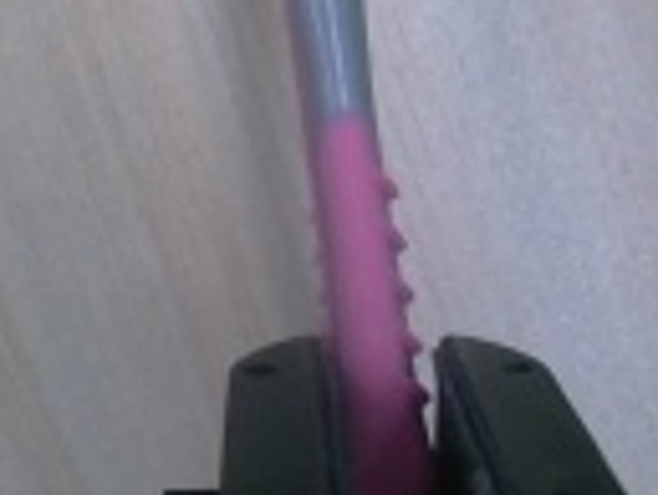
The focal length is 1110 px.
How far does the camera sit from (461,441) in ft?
0.298

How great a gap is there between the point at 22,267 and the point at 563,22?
0.073 metres

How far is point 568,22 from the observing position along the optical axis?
14.0 cm

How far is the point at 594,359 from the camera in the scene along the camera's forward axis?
0.457 feet

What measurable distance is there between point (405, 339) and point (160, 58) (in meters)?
0.053

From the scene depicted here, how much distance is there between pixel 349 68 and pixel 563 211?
0.139 feet

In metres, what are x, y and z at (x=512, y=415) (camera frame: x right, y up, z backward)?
(0.015, -0.014, -0.091)

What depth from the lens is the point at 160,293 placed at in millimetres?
138

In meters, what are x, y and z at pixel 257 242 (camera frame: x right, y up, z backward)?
(-0.009, 0.000, -0.138)

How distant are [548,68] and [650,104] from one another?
13mm

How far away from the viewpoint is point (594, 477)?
8.1 cm

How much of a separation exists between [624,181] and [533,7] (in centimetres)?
2.4

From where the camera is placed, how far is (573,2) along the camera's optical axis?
0.140 metres

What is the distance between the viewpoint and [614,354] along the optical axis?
14.0 centimetres

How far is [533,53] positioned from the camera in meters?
0.139

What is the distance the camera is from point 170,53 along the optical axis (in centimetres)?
13.8

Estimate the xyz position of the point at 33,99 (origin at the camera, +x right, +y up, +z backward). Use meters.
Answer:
(-0.037, 0.018, -0.138)

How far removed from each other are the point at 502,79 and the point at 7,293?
6.7 cm
